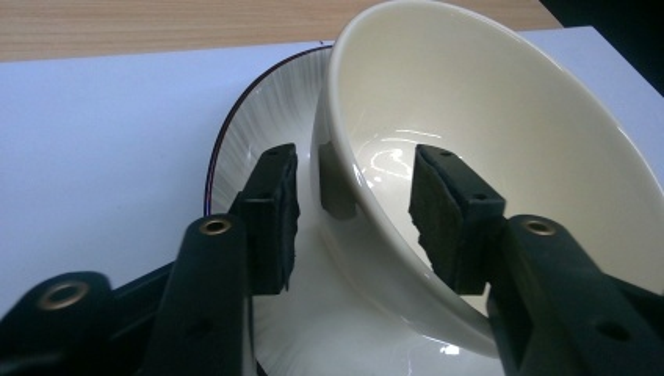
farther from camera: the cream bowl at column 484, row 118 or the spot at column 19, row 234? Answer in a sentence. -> Looking at the cream bowl at column 484, row 118 and the spot at column 19, row 234, the one further back is the cream bowl at column 484, row 118.
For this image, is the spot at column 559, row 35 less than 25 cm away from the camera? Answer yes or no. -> No
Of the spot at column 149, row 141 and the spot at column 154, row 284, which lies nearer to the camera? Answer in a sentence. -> Out of the spot at column 149, row 141 and the spot at column 154, row 284, closest to the camera is the spot at column 154, row 284.
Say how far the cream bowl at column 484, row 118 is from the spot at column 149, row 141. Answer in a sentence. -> The estimated distance from the spot at column 149, row 141 to the cream bowl at column 484, row 118 is 13.7 cm.
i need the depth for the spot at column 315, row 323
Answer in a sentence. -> The distance between the lens and the spot at column 315, row 323 is 11.9 cm.
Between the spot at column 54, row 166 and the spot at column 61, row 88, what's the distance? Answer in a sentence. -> The actual distance between the spot at column 54, row 166 and the spot at column 61, row 88 is close to 3.7 cm.
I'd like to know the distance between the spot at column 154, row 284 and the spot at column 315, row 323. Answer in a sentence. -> The spot at column 154, row 284 and the spot at column 315, row 323 sit about 7.3 cm from each other.
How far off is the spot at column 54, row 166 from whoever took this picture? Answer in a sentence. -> The spot at column 54, row 166 lies at roughly 12.1 cm from the camera.
